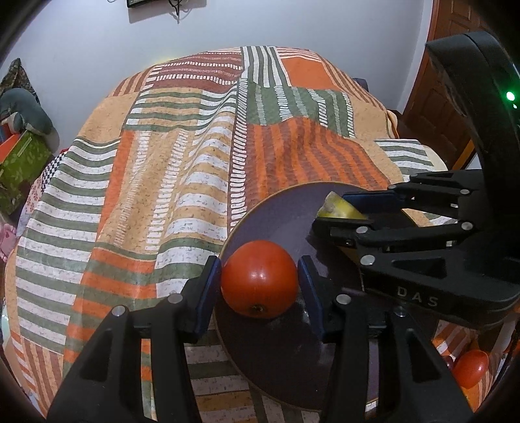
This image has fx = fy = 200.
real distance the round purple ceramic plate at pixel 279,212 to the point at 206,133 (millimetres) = 127
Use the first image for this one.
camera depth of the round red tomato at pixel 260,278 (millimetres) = 97
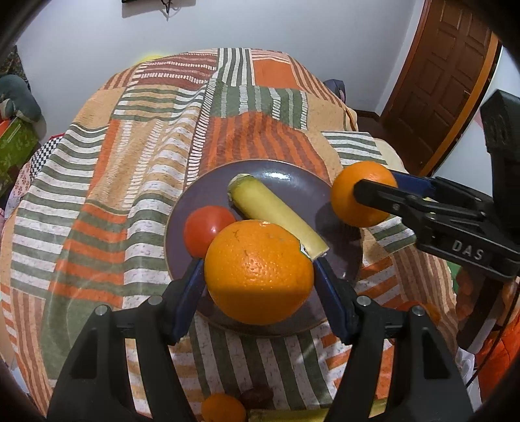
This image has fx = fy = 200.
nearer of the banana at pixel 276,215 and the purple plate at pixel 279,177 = banana
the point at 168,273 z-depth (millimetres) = 154
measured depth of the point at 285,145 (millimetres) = 284
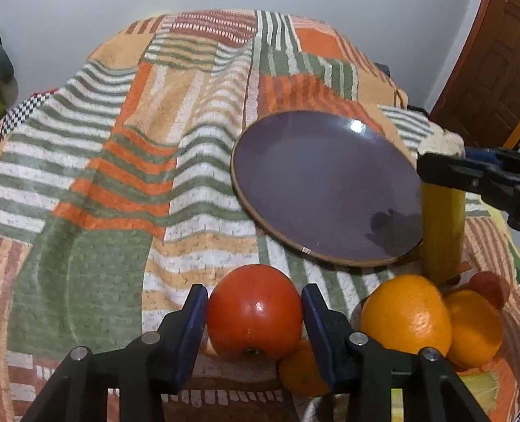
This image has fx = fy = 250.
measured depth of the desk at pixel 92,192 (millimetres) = 165
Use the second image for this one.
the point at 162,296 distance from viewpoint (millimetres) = 78
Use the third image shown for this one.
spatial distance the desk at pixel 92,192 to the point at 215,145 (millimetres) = 112
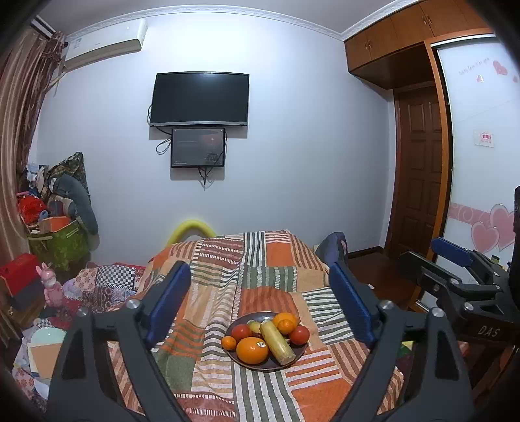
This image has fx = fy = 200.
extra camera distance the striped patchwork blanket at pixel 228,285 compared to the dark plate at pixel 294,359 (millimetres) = 263
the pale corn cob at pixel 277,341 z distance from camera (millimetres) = 341
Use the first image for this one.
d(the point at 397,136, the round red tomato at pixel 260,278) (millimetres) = 486
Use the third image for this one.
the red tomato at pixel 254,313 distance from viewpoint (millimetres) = 95
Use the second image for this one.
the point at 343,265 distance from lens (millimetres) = 177
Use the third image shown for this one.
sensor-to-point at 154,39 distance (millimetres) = 339
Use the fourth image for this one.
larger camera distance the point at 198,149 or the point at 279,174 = point at 279,174
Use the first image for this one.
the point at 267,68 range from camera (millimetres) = 352
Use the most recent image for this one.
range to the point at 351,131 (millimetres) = 1704
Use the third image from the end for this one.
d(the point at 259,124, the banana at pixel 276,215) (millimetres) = 192
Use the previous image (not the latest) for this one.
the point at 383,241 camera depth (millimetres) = 185
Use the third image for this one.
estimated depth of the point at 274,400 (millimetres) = 110
